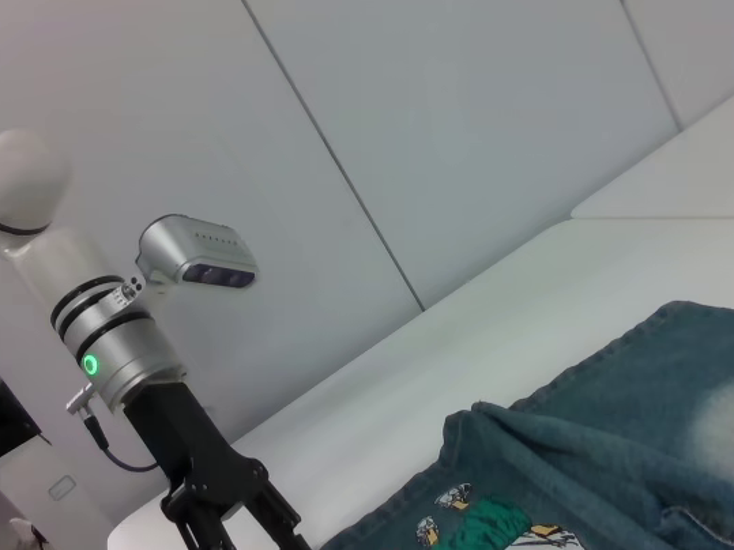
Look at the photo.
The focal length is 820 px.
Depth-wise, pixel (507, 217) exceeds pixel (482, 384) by 28 centimeters.
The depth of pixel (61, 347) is 83 centimeters.
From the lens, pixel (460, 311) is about 85 centimeters away.
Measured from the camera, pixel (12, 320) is 81 centimeters away.
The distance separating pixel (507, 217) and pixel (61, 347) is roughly 50 centimeters.
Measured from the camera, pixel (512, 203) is 95 centimeters away.
